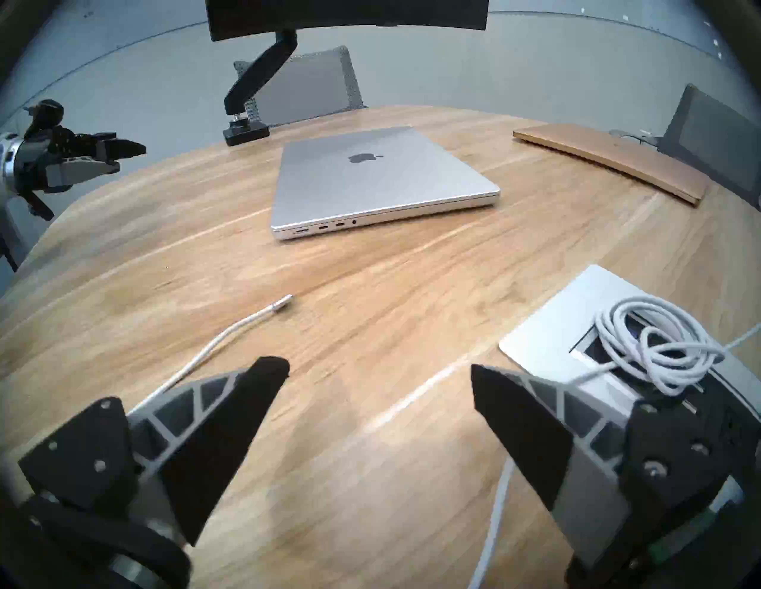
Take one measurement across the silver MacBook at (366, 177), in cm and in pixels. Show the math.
Physical span: about 21.6 cm
Edge pixels: (275, 193), (461, 161)
Apparent span = sqrt((461 - 275)^2 + (193 - 161)^2) = 189 px
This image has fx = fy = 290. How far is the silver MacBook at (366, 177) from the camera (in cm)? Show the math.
Distance = focal length * physical span / apparent span = 290 * 21.6 / 189 = 33.1 cm
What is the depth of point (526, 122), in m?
0.566
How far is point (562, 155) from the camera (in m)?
0.396
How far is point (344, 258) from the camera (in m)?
0.231
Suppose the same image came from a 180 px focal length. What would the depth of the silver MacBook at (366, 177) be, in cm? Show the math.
Distance = focal length * physical span / apparent span = 180 * 21.6 / 189 = 20.6 cm
